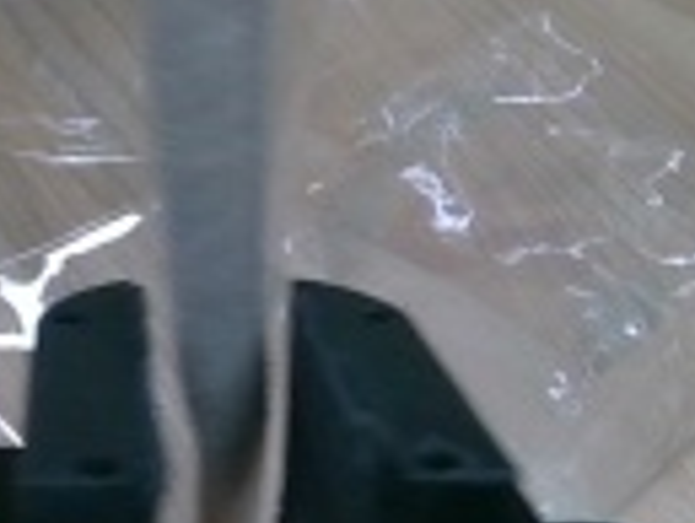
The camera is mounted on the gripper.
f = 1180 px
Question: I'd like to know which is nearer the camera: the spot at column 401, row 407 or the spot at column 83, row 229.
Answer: The spot at column 401, row 407

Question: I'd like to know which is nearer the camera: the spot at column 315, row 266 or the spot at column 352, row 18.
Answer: The spot at column 315, row 266

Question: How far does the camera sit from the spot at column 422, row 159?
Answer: 26.4cm

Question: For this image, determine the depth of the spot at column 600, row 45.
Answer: 29.7cm

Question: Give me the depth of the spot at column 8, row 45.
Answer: 26.4cm

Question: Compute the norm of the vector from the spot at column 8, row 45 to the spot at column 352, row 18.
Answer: 8.3cm

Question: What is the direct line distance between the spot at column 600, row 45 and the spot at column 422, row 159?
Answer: 6.2cm

